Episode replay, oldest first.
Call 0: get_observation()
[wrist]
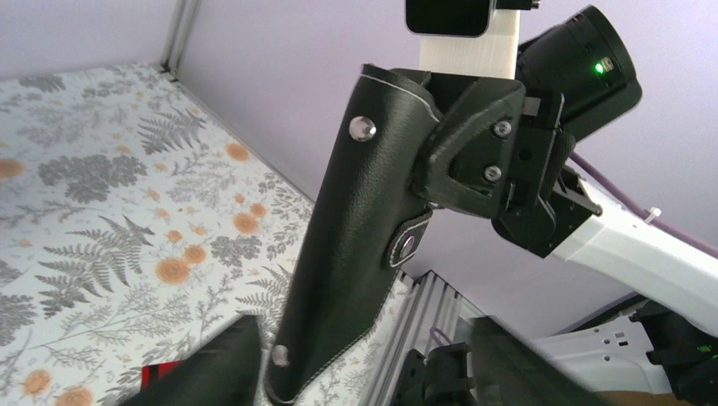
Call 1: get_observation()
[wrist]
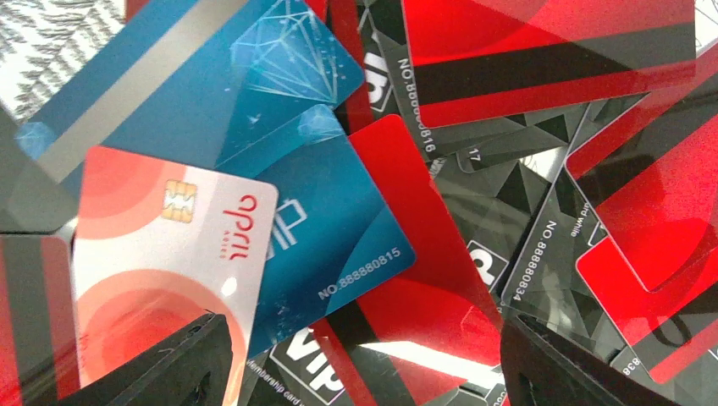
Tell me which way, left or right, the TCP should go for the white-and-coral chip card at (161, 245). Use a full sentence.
Relative to the end effector, the white-and-coral chip card at (161, 245) falls on the left.
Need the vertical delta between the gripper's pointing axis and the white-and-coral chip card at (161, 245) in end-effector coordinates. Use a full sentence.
Looking through the wrist camera, the vertical separation between the gripper's forward line and the white-and-coral chip card at (161, 245) is 16 millimeters up.
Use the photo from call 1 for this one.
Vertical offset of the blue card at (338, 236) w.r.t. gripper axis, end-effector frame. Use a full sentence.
Seen from the wrist camera, the blue card at (338, 236) sits off the gripper axis vertically, at 17 millimeters up.
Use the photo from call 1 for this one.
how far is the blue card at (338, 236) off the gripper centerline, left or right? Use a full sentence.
In the left-right direction, the blue card at (338, 236) is displaced from the claw by 8 millimeters to the left.
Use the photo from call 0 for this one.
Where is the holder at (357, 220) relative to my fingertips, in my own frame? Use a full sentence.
To touch the holder at (357, 220), the robot must shift its gripper 3 millimeters to the left, 16 millimeters up and 33 millimeters forward.
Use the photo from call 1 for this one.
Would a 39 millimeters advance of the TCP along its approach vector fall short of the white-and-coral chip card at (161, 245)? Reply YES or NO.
NO.
